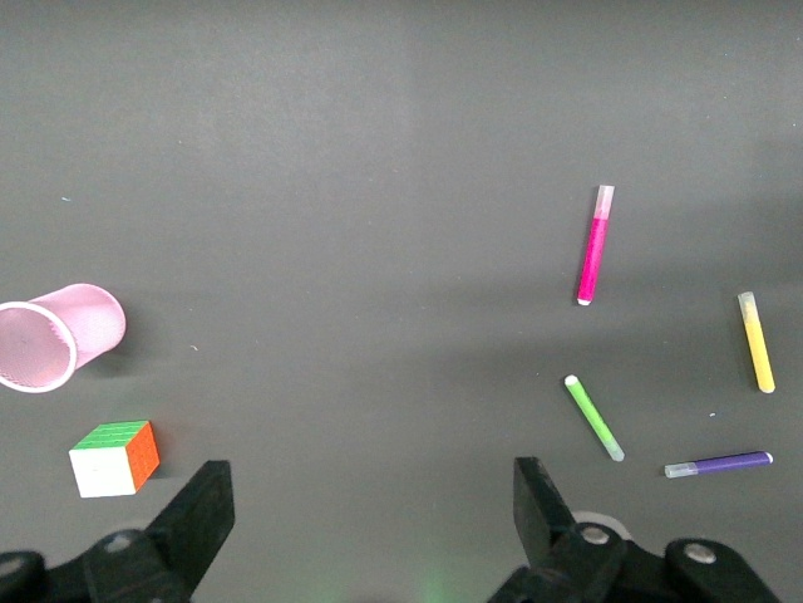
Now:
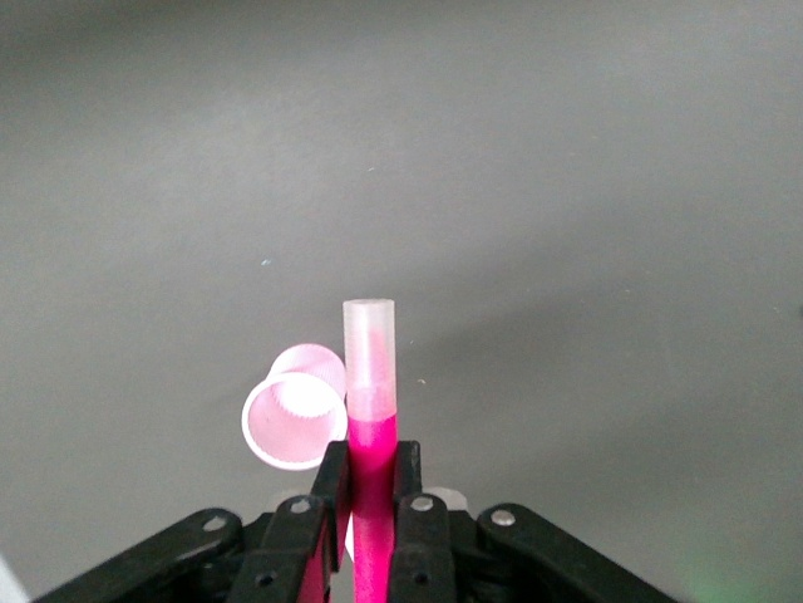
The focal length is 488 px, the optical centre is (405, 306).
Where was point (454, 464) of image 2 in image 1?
[211, 430]
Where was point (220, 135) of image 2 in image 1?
[40, 69]
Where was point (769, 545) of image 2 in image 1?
[489, 581]
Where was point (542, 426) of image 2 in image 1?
[298, 419]
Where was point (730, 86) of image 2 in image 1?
[527, 160]
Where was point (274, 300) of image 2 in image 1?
[68, 236]
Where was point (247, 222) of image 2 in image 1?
[55, 158]
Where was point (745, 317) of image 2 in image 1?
[505, 372]
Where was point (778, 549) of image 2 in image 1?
[496, 586]
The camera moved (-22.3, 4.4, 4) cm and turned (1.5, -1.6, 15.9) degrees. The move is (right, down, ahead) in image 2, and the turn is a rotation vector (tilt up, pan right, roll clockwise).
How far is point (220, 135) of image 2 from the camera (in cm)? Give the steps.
Match in image 1: (40, 69)
Lens distortion: small
Without the rotation = (40, 69) rotated by (-1.5, 1.6, -15.9) degrees = (17, 193)
Shift in x = 17 - 220 = -203 px
Pixels from centre = 17 - 405 = -388 px
Depth = (focal length · move right - pixels from centre · move ahead) / shift = (488 · (-22.3) - (-388) · 4) / (-203) = (-10882.4 - (-1552)) / (-203) = -9330.4 / (-203) = 46.0 cm
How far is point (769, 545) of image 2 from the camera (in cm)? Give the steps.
Match in image 1: (489, 581)
Lens distortion: small
Without the rotation = (489, 581) rotated by (-1.5, 1.6, -15.9) degrees = (580, 564)
Shift in x = 580 - 769 = -189 px
Pixels from centre = 580 - 405 = 175 px
Depth = (focal length · move right - pixels from centre · move ahead) / shift = (488 · (-22.3) - 175 · 4) / (-189) = (-10882.4 - 700) / (-189) = -11582.4 / (-189) = 61.3 cm
